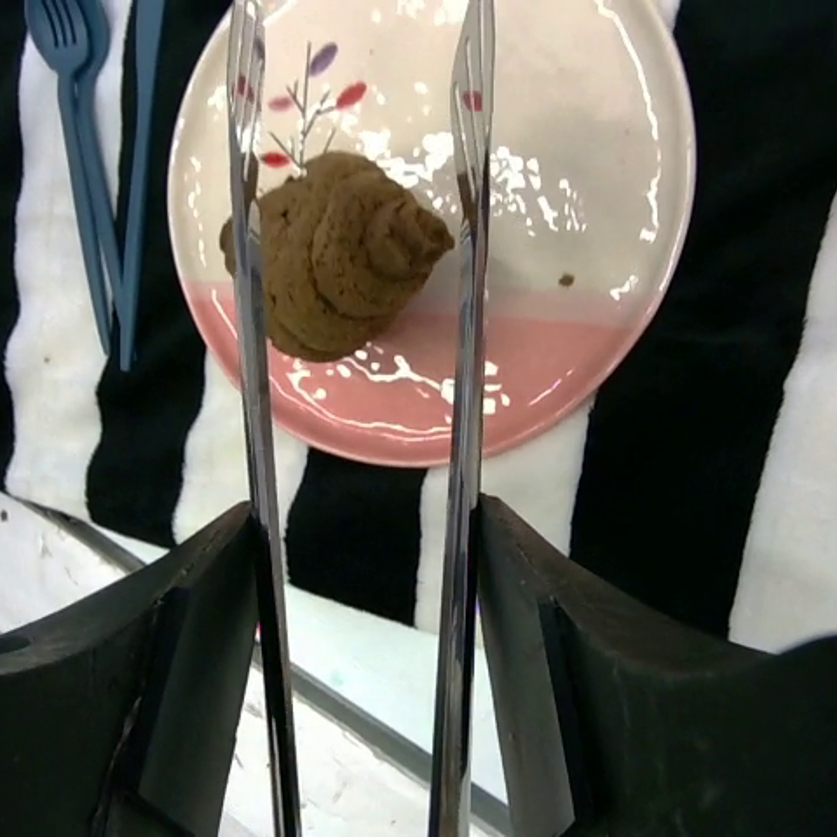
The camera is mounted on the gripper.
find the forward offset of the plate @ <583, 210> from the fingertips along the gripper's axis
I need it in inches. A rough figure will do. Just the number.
5
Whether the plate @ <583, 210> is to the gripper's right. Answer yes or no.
yes
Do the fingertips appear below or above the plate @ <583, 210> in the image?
below
